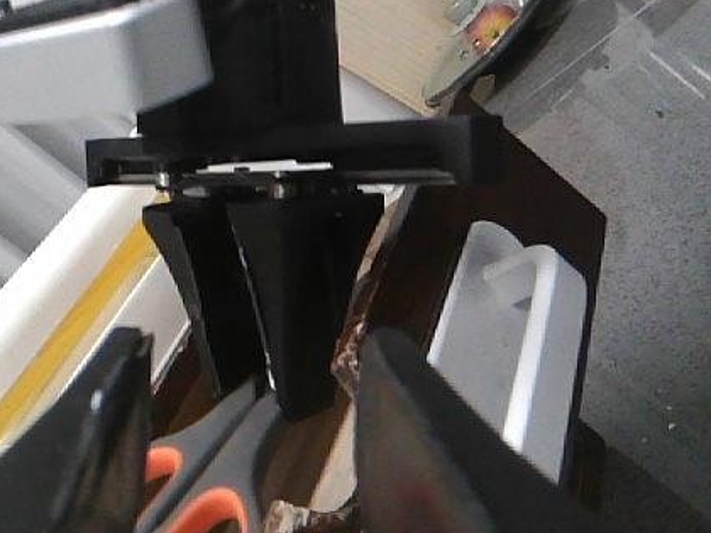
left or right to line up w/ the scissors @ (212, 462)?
left
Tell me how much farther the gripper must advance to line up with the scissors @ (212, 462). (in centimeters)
10.2
